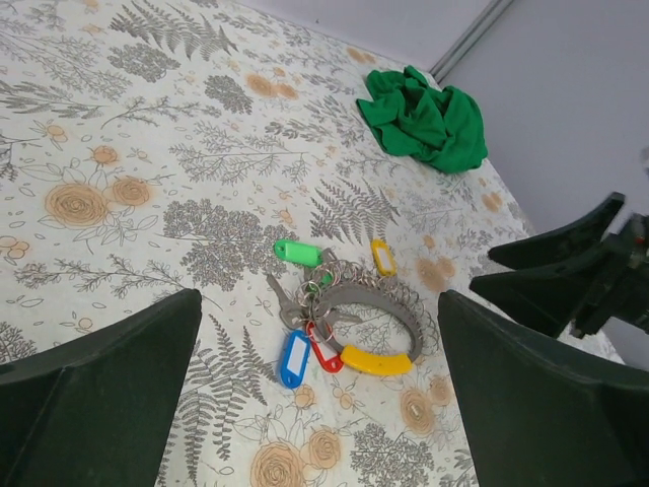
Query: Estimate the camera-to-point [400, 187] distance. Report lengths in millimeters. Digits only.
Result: 543
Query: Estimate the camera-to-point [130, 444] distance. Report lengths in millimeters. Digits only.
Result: 98
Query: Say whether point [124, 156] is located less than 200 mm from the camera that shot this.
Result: No
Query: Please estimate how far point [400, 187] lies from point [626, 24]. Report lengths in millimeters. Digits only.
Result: 507
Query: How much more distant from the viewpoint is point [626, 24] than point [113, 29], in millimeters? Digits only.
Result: 254
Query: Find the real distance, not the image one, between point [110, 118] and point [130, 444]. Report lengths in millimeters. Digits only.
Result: 323
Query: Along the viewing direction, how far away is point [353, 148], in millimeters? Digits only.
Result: 532
